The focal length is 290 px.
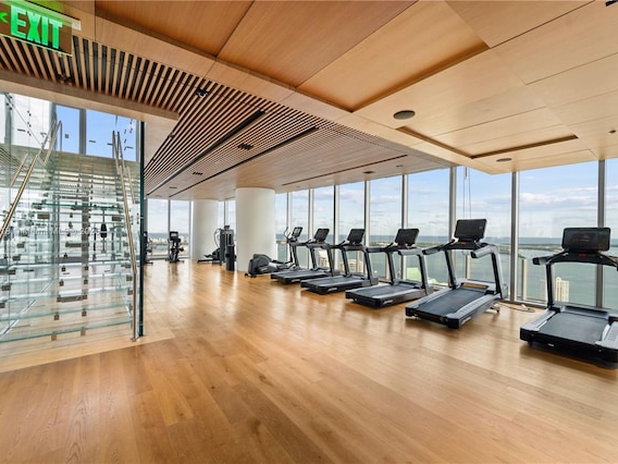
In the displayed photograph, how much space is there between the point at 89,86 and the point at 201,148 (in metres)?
2.68

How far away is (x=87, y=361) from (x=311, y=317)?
2.96 meters

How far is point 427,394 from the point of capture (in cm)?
254

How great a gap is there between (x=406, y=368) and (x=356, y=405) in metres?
0.92

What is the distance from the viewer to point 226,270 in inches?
411

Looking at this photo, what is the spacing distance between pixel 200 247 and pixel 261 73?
477 inches

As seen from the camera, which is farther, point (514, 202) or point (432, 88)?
point (514, 202)

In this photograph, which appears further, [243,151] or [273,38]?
[243,151]

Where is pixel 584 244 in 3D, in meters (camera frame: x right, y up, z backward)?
(4.19, -0.19, -4.37)

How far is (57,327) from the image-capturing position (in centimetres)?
390

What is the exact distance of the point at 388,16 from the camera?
2.11m

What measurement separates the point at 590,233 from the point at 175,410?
234 inches

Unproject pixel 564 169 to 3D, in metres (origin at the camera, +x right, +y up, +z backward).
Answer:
(5.04, 1.24, -5.69)

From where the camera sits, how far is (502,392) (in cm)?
259

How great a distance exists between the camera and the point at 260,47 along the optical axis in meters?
2.53

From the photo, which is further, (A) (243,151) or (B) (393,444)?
(A) (243,151)

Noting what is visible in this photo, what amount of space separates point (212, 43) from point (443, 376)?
3782 mm

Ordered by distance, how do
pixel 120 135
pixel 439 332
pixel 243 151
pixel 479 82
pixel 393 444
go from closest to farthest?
pixel 393 444
pixel 479 82
pixel 439 332
pixel 120 135
pixel 243 151

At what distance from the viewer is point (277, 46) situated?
2.51m

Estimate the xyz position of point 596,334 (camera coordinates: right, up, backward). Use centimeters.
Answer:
(354, -126, -354)

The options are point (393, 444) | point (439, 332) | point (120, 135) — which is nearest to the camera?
point (393, 444)

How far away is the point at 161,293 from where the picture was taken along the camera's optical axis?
6.54m

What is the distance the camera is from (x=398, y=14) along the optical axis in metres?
2.08
